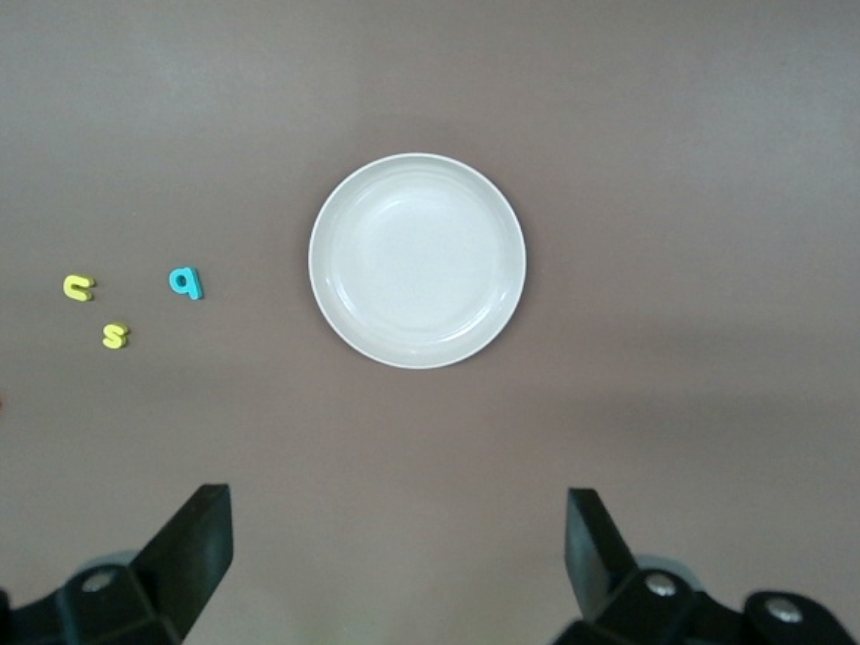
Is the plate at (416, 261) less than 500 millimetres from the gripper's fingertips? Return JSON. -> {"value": true}
